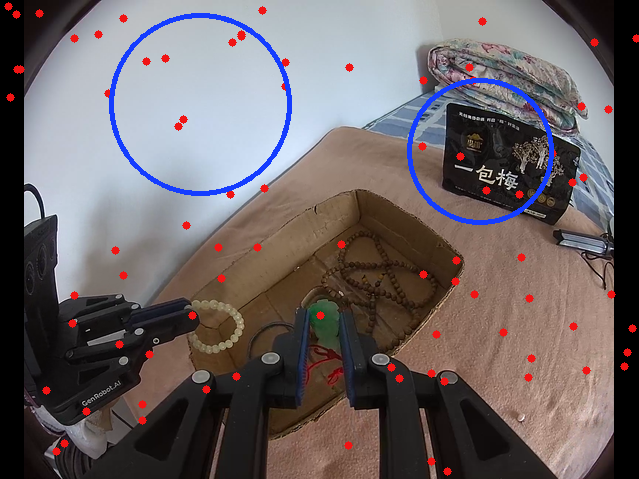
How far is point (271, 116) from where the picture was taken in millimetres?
It's about 373 millimeters away.
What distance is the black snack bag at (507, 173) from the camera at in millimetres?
Close to 241 millimeters.
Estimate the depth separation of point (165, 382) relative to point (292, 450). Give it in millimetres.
Roughly 65 millimeters.
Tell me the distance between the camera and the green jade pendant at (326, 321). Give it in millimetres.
Looks like 121 millimeters.
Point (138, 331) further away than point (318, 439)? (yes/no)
No
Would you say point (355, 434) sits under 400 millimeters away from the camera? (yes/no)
Yes
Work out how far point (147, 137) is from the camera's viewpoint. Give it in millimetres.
Looks like 231 millimeters.
